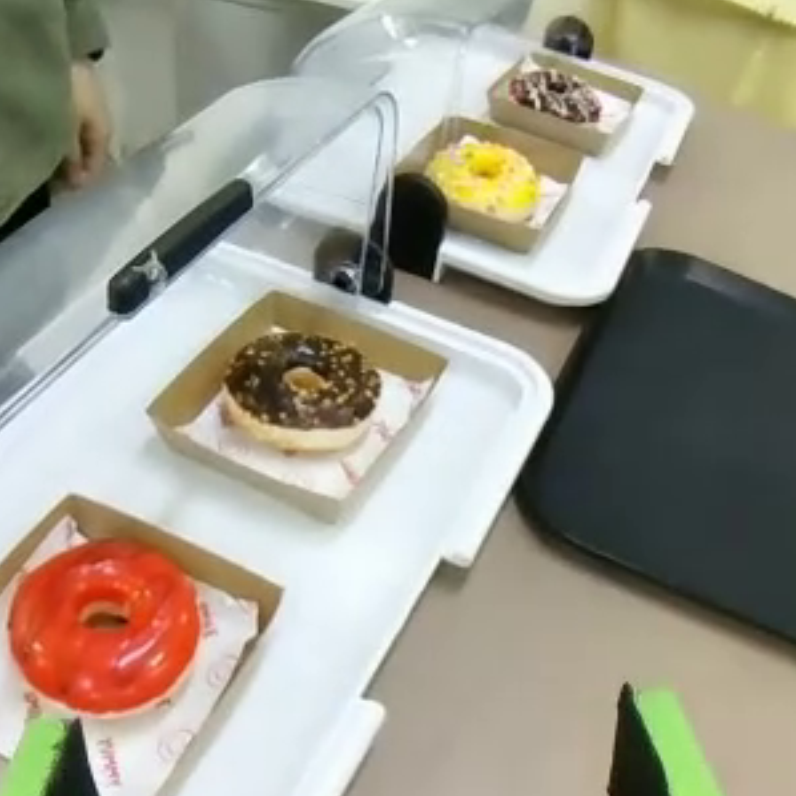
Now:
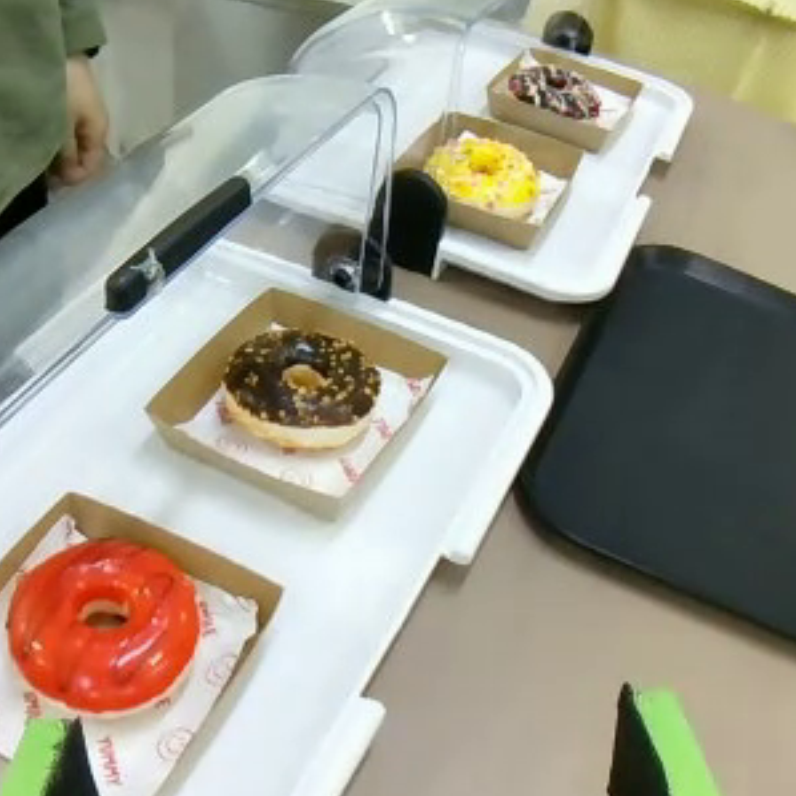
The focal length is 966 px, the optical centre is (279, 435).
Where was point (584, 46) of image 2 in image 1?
[585, 50]
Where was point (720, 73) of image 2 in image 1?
[720, 77]
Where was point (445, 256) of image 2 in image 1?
[446, 260]
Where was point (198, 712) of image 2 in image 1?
[198, 713]
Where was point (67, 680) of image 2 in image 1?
[68, 680]
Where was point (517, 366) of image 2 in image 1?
[518, 368]
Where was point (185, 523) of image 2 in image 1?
[186, 524]
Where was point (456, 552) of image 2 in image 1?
[457, 554]
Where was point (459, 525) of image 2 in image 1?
[459, 528]
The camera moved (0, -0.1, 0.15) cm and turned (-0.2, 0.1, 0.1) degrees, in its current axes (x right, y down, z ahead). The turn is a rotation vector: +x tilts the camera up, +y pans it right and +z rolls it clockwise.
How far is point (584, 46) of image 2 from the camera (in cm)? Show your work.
In image 1: (585, 50)
Lens distortion: too large to triangulate
Depth by eye ≈ 95.5 cm
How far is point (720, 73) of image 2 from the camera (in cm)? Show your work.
In image 1: (720, 77)
Lens distortion: too large to triangulate
Depth by eye ≈ 154.3 cm
